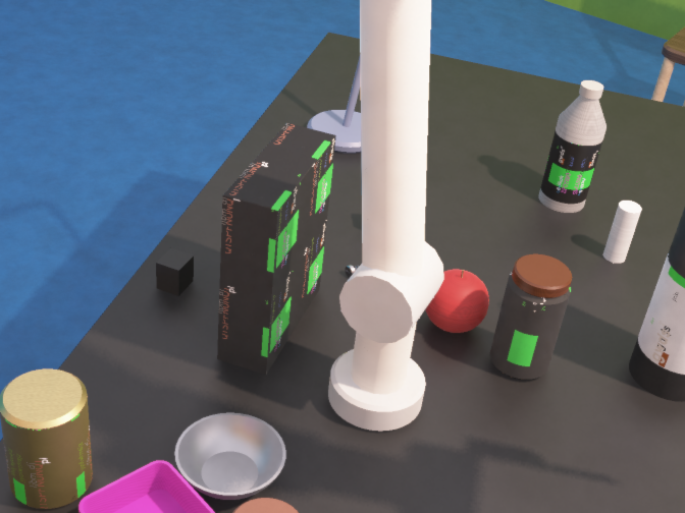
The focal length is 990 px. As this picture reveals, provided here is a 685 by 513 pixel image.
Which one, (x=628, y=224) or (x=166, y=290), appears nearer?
(x=166, y=290)

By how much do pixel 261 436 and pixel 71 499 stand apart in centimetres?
18.5

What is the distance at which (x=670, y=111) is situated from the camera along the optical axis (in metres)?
1.700

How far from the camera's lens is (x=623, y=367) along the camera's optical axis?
1.135 m

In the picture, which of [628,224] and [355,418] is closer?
[355,418]

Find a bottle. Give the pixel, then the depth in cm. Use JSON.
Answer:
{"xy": [574, 152], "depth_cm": 134.3}

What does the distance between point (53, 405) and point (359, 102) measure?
896mm

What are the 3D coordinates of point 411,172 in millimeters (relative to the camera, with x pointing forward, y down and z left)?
(870, -74, -60)

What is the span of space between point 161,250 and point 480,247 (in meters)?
0.414

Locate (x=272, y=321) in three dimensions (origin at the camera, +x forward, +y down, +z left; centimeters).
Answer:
(103.3, 6.7, 7.3)

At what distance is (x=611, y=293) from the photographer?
1.251 metres

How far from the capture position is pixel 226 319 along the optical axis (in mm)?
1041

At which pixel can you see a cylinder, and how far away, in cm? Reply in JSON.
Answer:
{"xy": [622, 231], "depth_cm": 127.8}

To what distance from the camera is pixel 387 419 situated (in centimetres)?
100.3

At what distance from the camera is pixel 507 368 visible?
3.586 ft

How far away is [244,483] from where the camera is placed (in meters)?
0.937

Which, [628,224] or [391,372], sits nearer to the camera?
[391,372]

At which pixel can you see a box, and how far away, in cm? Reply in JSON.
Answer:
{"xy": [273, 245], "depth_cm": 96.8}

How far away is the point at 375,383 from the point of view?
100.1cm

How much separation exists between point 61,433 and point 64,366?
0.212 meters

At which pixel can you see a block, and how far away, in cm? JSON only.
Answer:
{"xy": [174, 272], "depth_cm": 114.3}
